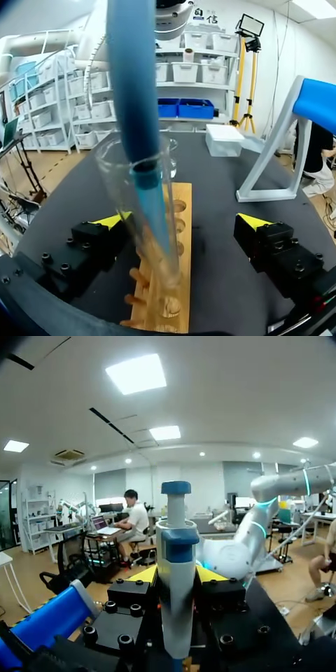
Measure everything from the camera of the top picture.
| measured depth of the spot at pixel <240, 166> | 15.5 inches |
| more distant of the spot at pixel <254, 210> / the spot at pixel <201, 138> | the spot at pixel <201, 138> |
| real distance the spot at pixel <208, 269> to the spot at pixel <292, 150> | 111.2 inches |
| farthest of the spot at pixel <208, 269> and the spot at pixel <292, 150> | the spot at pixel <292, 150> |
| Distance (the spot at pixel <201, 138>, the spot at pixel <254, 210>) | 14.6 inches |
